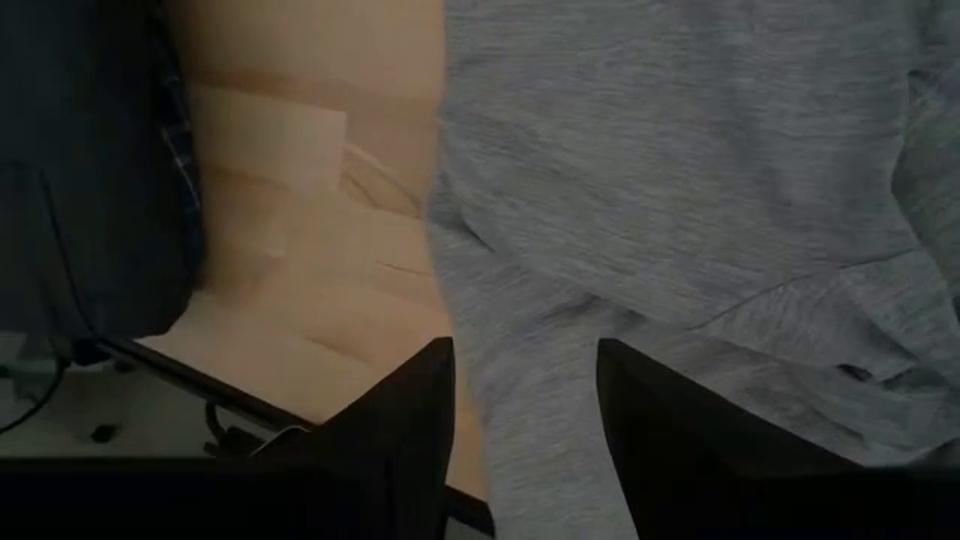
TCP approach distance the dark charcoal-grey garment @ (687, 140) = 110 millimetres
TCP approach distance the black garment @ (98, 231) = 152 millimetres
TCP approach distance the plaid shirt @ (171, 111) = 209 millimetres
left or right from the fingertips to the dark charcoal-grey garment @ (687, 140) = Right
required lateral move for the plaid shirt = Left
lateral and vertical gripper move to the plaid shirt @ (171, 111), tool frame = Left by 198 millimetres and up by 44 millimetres
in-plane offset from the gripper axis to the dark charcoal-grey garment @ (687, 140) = Right by 73 millimetres and up by 37 millimetres
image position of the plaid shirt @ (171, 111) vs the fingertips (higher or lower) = Higher
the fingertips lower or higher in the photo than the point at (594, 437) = Higher
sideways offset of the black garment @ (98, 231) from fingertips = Left by 217 millimetres
